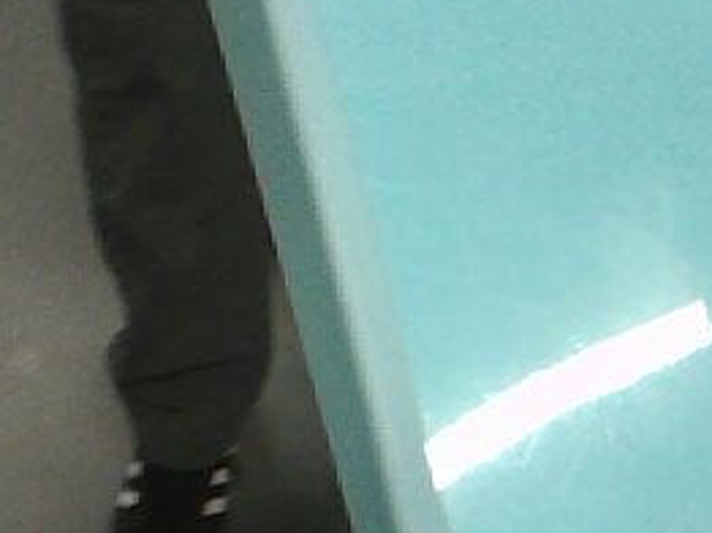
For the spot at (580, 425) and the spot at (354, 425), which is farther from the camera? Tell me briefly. That's the spot at (580, 425).
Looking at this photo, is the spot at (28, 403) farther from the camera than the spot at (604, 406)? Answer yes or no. yes
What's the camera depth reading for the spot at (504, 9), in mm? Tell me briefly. Approximately 224 mm.
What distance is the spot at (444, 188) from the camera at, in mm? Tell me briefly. I'd say 219 mm.
